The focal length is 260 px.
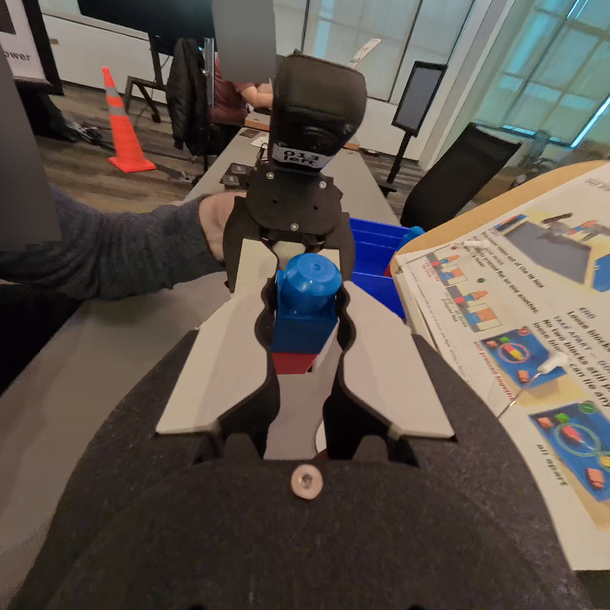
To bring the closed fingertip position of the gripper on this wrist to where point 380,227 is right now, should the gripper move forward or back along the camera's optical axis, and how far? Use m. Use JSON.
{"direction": "forward", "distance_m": 0.448}

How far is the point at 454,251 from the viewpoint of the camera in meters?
0.299

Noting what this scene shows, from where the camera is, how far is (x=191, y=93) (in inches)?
69.98

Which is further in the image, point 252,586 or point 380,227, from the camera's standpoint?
point 380,227

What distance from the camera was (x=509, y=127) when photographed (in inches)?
168.54

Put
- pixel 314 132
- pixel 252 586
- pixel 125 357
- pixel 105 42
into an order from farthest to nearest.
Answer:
pixel 105 42 → pixel 125 357 → pixel 314 132 → pixel 252 586

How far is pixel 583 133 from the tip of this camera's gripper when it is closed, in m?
6.867

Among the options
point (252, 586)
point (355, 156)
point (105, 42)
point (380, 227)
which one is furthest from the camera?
point (105, 42)

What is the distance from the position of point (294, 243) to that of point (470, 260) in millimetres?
206

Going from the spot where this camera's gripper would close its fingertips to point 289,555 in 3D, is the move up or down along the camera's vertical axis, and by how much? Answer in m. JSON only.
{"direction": "down", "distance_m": 0.050}

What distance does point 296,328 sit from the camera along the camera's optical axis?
0.431ft

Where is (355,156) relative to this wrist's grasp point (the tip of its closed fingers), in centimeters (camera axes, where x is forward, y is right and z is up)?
(147.0, 31.8, 92.5)

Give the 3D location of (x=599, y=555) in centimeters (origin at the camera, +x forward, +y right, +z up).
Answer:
(12.5, 14.4, -12.2)

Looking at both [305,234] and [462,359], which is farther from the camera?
[462,359]

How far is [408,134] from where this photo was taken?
1.638 metres

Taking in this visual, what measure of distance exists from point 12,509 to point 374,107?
5.452 meters

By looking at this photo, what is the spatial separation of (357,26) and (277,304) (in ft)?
17.554

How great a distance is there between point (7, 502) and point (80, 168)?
2.977 m

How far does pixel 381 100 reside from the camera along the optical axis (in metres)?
4.206

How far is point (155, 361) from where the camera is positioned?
13.98 inches

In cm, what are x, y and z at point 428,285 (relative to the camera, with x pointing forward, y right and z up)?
(27.8, 13.4, 2.1)

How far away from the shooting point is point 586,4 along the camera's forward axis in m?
3.343

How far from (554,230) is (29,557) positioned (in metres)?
0.546

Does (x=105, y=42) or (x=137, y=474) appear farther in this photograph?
(x=105, y=42)

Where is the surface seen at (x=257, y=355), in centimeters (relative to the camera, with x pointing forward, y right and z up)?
(8.2, -1.5, -1.6)

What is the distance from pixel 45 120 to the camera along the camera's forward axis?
2.454m

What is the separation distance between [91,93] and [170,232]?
18.485 feet
